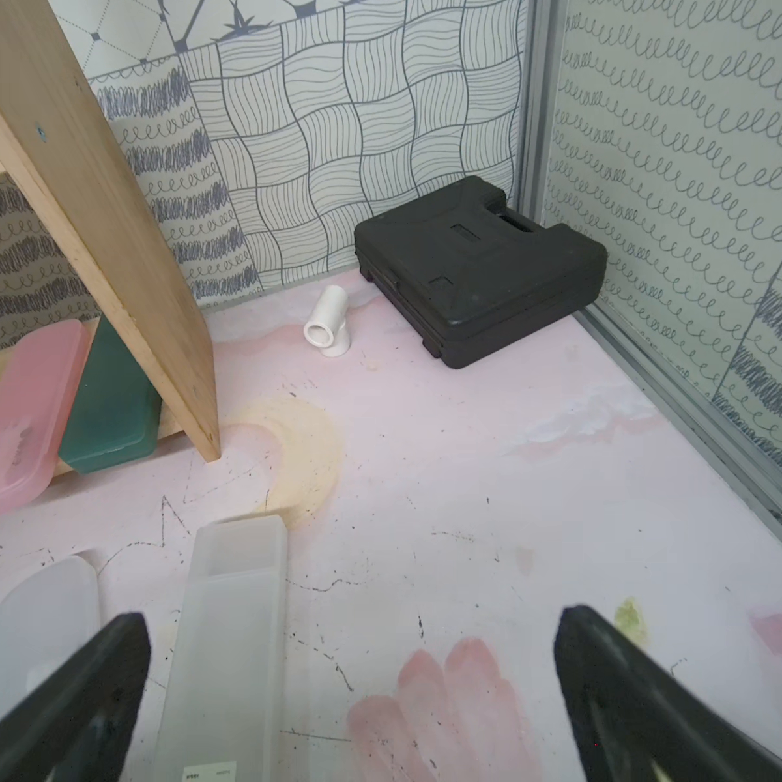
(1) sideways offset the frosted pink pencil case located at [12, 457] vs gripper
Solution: left by 28.0 cm
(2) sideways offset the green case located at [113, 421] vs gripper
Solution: left by 19.6 cm
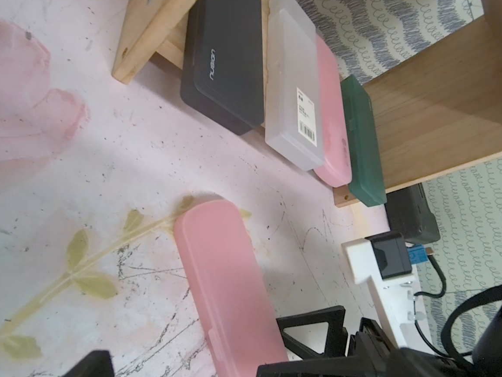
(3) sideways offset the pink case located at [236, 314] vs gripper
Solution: left by 1.2 cm
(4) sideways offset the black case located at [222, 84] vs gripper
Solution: left by 2.1 cm
